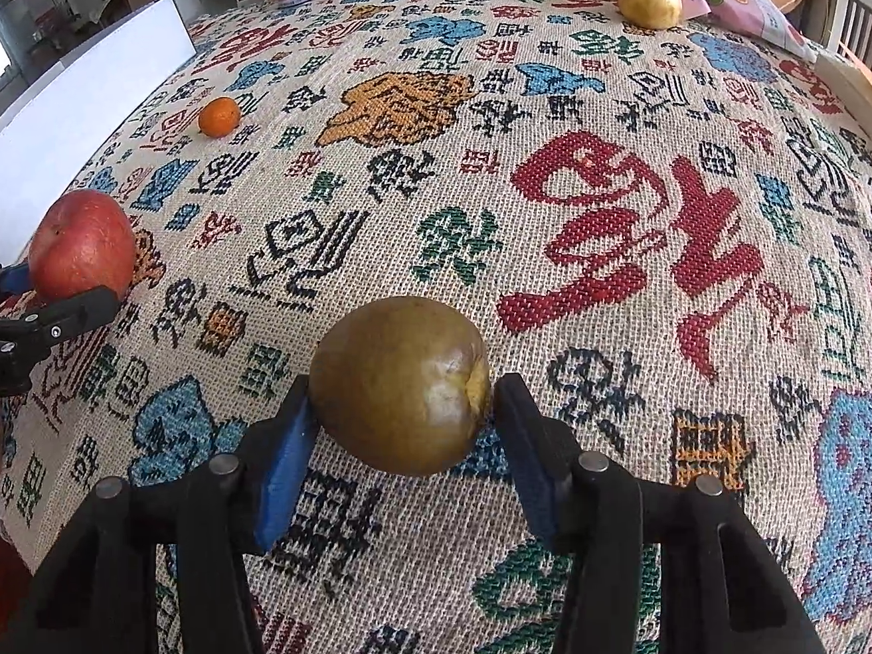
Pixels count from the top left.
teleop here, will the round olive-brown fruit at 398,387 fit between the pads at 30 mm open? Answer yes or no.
no
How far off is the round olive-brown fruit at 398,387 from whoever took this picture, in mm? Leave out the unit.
93
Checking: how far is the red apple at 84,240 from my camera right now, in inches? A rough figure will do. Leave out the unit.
6
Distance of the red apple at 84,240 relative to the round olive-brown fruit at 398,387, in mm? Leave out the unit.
170
